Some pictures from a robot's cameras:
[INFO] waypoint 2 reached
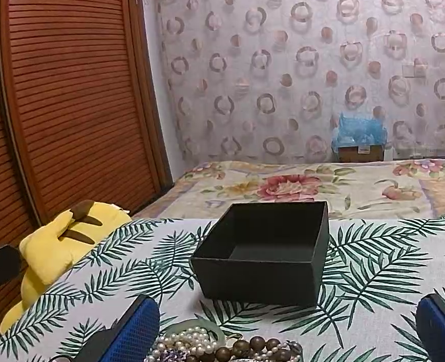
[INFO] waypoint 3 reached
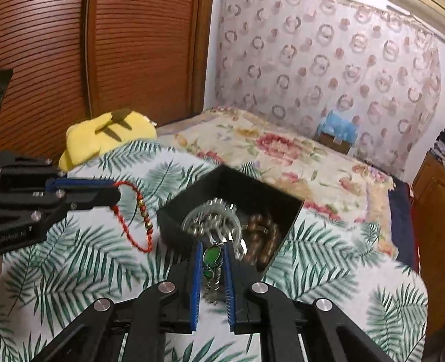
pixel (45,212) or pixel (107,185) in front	Pixel (45,212)
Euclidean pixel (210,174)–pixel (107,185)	0.15 meters
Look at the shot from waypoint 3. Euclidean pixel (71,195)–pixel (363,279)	0.34 meters
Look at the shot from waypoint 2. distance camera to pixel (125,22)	1.32 meters
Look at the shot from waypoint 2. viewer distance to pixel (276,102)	2.18 meters
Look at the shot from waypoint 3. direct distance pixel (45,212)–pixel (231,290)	0.12 meters
